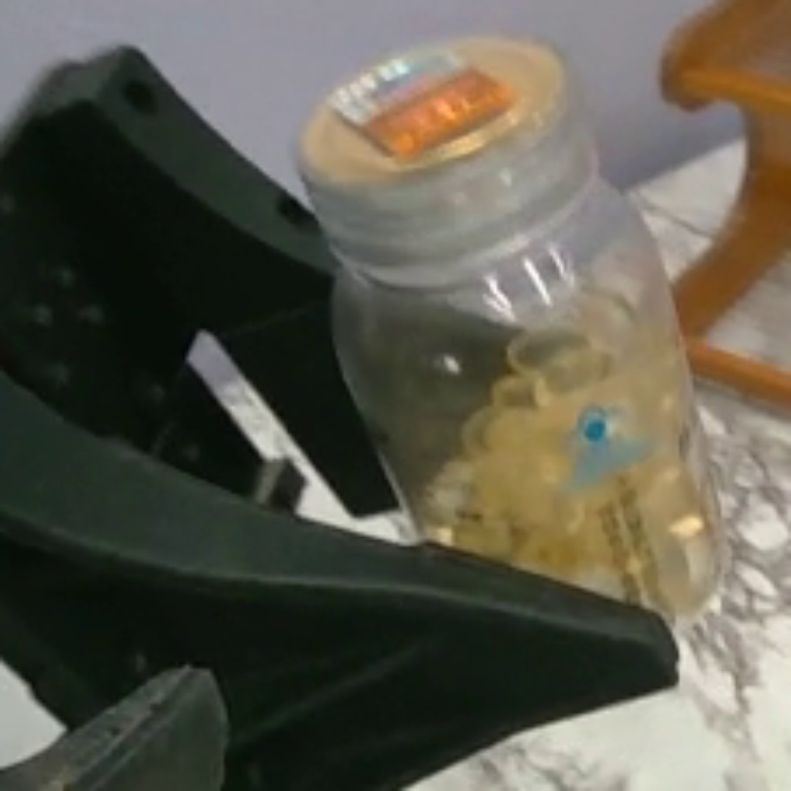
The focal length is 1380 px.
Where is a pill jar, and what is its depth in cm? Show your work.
Position in the image: (509, 341)
Edge pixels: (442, 43), (561, 579)
Size in the image = sqrt((561 - 442)^2 + (579 - 43)^2) = 549 px
True size ≈ 7.9 cm
Distance = focal length * true size / size in the image = 1380 * 7.9 / 549 = 19.9 cm
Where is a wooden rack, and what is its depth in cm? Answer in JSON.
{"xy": [757, 54], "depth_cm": 67.0}
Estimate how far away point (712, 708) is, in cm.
58.9
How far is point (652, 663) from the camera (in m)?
0.212
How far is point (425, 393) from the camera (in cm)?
19.2
